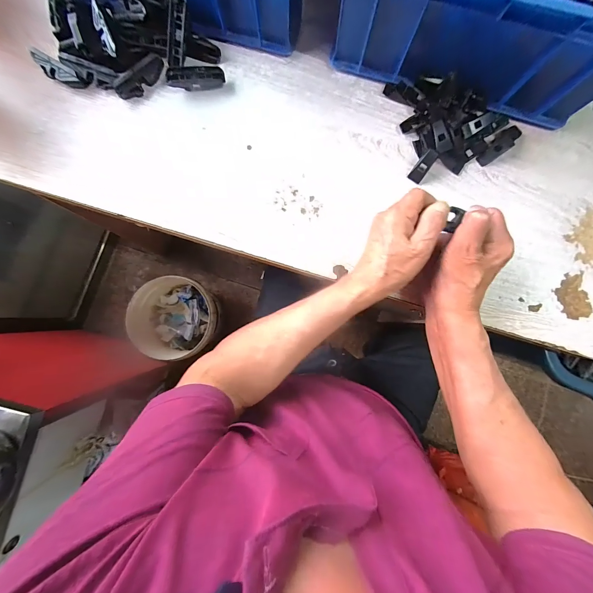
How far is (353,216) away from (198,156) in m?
0.226

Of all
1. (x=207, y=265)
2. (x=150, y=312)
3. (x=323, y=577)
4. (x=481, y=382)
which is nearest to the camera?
(x=323, y=577)

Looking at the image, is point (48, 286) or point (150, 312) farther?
point (48, 286)

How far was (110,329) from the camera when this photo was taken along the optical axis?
1101 millimetres

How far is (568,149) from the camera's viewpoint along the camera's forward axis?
0.374 meters

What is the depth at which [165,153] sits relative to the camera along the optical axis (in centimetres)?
37.3

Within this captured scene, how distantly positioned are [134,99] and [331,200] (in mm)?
295

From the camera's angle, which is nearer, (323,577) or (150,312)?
(323,577)

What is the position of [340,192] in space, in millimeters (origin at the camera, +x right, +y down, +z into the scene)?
(59, -140, 366)

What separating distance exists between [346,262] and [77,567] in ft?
1.098

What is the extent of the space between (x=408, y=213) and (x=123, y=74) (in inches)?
15.69

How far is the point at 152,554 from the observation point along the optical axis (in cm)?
15.3

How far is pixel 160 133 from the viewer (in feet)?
1.218

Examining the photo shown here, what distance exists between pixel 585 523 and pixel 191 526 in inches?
12.69

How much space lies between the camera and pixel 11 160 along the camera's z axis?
13.94 inches

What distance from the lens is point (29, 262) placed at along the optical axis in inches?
43.18

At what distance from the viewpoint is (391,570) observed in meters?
0.166

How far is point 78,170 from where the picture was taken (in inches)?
14.04

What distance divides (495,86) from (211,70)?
0.364 meters

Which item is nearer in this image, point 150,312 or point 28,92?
point 28,92

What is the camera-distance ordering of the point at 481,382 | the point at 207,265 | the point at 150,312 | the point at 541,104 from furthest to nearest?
the point at 207,265
the point at 150,312
the point at 541,104
the point at 481,382

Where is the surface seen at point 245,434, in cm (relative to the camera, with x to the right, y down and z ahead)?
(-5.2, 14.2, 28.2)

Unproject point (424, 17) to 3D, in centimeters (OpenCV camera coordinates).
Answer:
(13.6, -29.7, 29.2)
